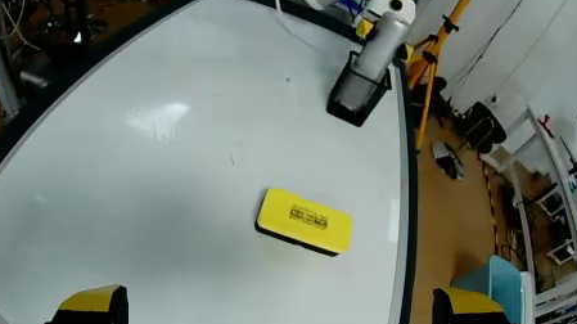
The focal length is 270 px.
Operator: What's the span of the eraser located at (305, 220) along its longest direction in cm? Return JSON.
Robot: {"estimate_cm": 11.3}
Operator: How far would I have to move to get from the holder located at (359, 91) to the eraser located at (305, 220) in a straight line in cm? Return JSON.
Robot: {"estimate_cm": 24.2}
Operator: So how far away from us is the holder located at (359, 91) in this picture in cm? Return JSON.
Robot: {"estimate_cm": 41.8}
